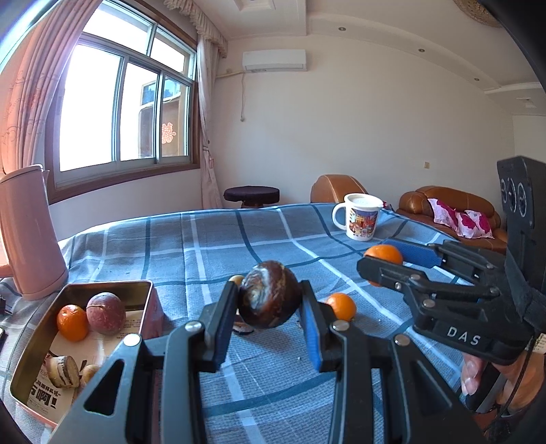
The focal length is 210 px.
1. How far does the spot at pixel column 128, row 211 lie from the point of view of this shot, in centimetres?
126.9 cm
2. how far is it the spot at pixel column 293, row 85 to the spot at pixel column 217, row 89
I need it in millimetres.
987 mm
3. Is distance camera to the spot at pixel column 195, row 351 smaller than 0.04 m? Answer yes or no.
no
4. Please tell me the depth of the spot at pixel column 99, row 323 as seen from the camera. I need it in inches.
6.1 in
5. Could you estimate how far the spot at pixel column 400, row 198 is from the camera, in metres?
2.350 m
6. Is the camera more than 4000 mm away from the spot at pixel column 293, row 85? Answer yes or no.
no
